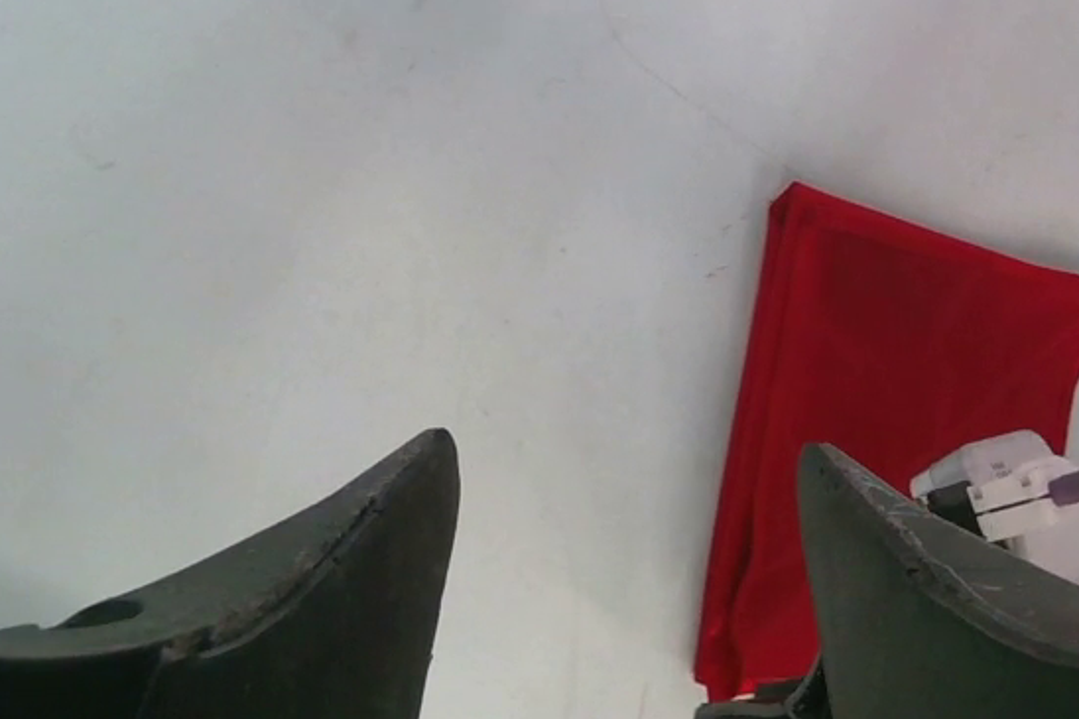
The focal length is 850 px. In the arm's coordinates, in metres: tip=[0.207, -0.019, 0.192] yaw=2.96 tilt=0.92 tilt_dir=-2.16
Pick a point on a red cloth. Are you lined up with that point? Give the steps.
Red cloth: pixel (920, 335)
Where the gripper would land if it went straight down: (399, 386)
Offset right in the image ≈ 0.257 m
Offset up in the image ≈ 0.015 m
Image right, in the arm's axes = (cos(yaw), sin(yaw)) = (cos(2.96), sin(2.96)) = (-0.984, 0.181)
Image up, in the arm's axes = (-sin(yaw), cos(yaw)) = (-0.181, -0.984)
Move = offset right · image right + offset up · image up = 0.257 · (-0.984, 0.181) + 0.015 · (-0.181, -0.984) = (-0.256, 0.032) m
Goal = tip + move = (0.207, -0.019) + (-0.256, 0.032) = (-0.049, 0.013) m
Distance to move = √((-0.256)² + 0.032²) = 0.258 m
Lined up (within 0.02 m)? 0.258 ≥ 0.02, so no
